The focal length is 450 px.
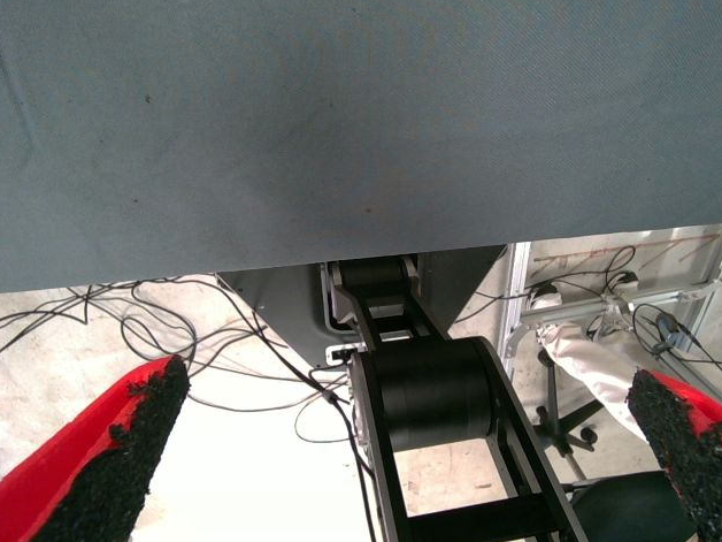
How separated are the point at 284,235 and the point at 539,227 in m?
0.133

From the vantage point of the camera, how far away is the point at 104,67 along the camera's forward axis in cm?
16.6

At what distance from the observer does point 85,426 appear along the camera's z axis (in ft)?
0.229

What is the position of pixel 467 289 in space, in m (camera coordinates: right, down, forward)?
(0.240, 0.042, 1.008)

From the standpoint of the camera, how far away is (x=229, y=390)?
142.0cm

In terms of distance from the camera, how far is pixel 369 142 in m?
0.197

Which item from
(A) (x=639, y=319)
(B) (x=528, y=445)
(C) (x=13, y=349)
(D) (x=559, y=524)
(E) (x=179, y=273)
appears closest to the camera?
(E) (x=179, y=273)

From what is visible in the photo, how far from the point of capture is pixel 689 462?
0.074 meters

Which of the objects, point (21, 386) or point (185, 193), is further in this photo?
point (21, 386)

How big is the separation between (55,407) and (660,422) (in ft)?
5.507

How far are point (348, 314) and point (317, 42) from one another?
0.737m

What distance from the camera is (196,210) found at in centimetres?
19.9

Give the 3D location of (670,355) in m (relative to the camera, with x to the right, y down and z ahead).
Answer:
(0.954, 0.259, 1.345)

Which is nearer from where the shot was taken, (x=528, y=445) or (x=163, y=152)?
(x=163, y=152)

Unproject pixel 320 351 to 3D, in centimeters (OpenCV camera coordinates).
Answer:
(-9.3, 18.4, 102.3)

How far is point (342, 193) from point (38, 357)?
4.699 feet

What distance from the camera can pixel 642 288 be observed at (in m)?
1.477

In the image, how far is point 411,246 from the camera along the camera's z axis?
0.227 m

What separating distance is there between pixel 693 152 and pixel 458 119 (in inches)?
5.28

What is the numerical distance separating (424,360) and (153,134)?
0.399 metres

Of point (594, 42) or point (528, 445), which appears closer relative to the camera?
point (594, 42)

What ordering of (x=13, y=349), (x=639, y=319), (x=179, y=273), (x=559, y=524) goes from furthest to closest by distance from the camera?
(x=639, y=319)
(x=13, y=349)
(x=559, y=524)
(x=179, y=273)

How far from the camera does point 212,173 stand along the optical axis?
0.192m
